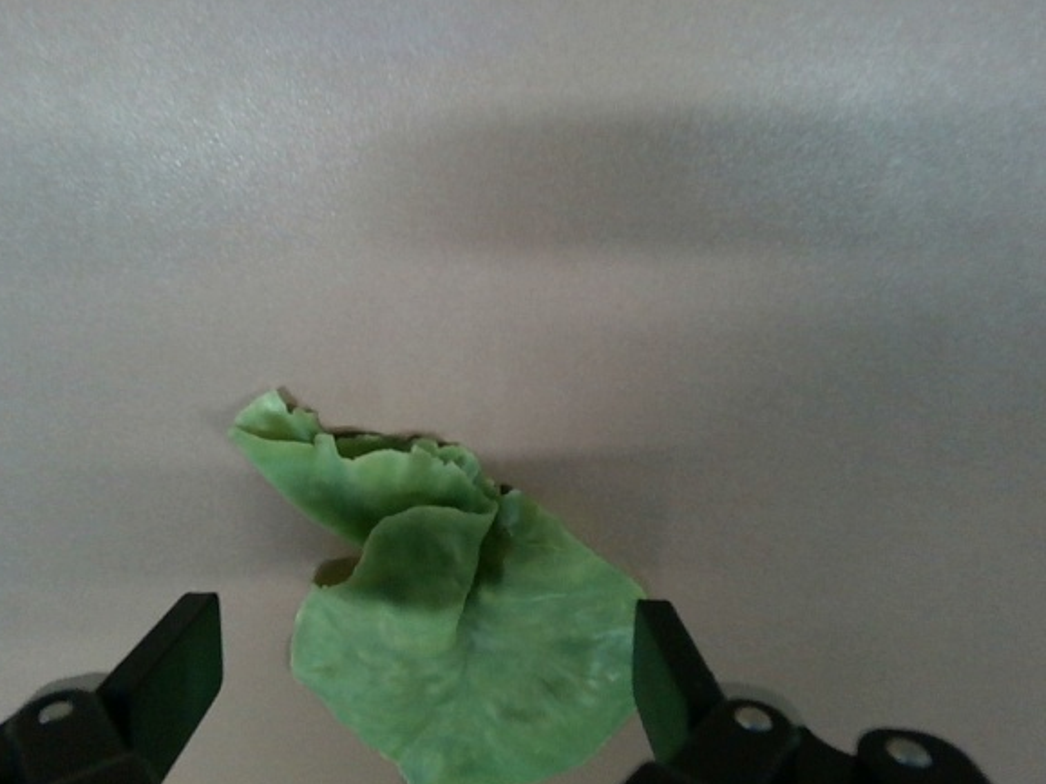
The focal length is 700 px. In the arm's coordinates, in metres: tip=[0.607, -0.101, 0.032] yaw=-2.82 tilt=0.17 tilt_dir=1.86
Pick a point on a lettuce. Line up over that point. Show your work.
Lettuce: at (469, 649)
Going straight down, the gripper lands at: (433, 590)
Gap right in the image: about 0.009 m
Gap up in the image: about -0.026 m
Image right, in the arm's axes = (cos(yaw), sin(yaw)) = (cos(-2.82), sin(-2.82)) = (-0.949, -0.316)
Image up, in the arm's axes = (-sin(yaw), cos(yaw)) = (0.316, -0.949)
Move = gap right * image right + gap up * image up = 0.009 * (-0.949, -0.316) + (-0.026) * (0.316, -0.949) = (-0.017, 0.022) m
New position = tip + move = (0.607, -0.101) + (-0.017, 0.022) = (0.590, -0.079) m
Distance to move = sqrt((-0.017)^2 + 0.022^2) = 0.028 m
Lined up before the move (within 0.02 m)? 0.028 >= 0.02, so no
